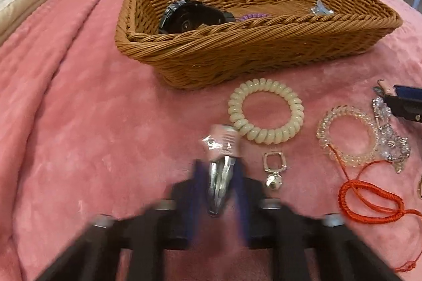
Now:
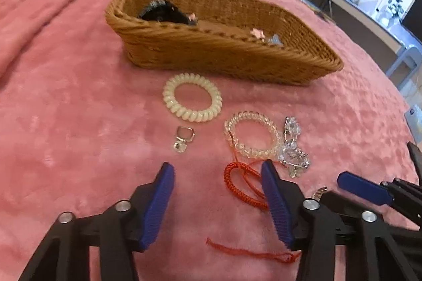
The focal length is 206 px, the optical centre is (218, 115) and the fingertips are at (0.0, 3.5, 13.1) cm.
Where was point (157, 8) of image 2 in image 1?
[178, 11]
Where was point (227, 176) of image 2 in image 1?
[342, 204]
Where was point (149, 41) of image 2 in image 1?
[190, 58]
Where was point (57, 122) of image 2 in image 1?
[110, 201]
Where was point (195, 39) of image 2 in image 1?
[249, 37]
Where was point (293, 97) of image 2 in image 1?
[364, 70]
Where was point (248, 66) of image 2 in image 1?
[312, 49]
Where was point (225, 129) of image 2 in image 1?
[320, 141]
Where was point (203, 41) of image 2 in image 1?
[258, 37]
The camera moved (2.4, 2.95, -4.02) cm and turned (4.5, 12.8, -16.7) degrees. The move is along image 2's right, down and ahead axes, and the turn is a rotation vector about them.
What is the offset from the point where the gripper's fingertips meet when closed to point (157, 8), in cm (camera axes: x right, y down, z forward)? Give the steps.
Match in image 1: (178, 11)
Lens distortion: too large to triangulate
Depth ≈ 19.3 cm
Right of the camera ≈ -6.7 cm
Down from the camera ≈ -11.6 cm
From the fingertips = (right, down, depth) − fingertips = (-6.7, -11.6, 19.3) − (0.0, 3.5, 13.1) = (-6.7, -15.1, 6.2) cm
If I closed now, would that point be between the fingertips? no
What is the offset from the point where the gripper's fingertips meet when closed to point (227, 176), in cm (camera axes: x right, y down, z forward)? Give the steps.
Match in image 1: (342, 204)
Lens distortion: too large to triangulate
Depth ≈ 13.9 cm
Right of the camera ≈ 0.6 cm
Down from the camera ≈ 4.3 cm
From the fingertips = (right, down, depth) − fingertips = (0.6, 4.3, 13.9) − (0.0, 3.5, 13.1) = (0.6, 0.8, 0.8) cm
If I closed now, would that point be between the fingertips? maybe
